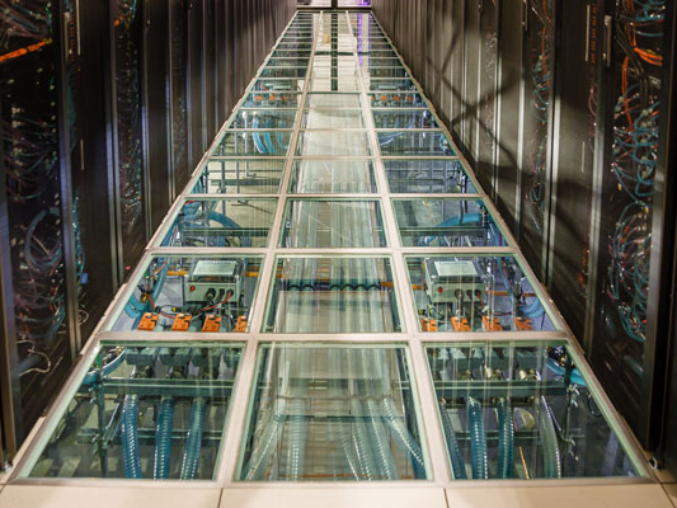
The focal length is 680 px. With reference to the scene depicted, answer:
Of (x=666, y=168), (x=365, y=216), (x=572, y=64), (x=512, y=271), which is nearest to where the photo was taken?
(x=666, y=168)

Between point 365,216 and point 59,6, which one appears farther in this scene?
point 365,216

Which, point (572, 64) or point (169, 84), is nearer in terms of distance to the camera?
point (572, 64)

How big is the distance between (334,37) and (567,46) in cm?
1217

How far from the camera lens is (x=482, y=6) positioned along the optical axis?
6187 millimetres

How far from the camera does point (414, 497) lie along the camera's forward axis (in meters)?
2.67

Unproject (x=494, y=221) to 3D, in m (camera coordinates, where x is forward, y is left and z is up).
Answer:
(5.34, -1.22, 0.25)

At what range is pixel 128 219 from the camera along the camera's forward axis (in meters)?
4.53

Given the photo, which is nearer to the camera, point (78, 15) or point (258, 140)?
point (78, 15)

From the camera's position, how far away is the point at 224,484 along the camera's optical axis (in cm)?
274

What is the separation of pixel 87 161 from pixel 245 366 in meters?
1.43

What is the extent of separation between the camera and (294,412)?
11.2 ft

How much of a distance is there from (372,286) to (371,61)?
8650 millimetres

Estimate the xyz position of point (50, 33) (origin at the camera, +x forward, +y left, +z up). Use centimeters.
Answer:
(316, 133, 102)

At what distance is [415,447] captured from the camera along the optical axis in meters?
3.00

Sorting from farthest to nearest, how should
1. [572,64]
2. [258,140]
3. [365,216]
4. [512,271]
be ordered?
[258,140], [365,216], [512,271], [572,64]

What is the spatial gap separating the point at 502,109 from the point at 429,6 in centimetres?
464

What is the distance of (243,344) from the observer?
12.0ft

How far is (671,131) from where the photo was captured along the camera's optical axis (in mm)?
2646

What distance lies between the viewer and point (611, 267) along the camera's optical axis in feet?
10.8

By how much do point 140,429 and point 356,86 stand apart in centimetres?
764

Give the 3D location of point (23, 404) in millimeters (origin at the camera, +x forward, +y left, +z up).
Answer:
(2895, 1333, -637)

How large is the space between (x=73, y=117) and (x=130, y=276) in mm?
1257
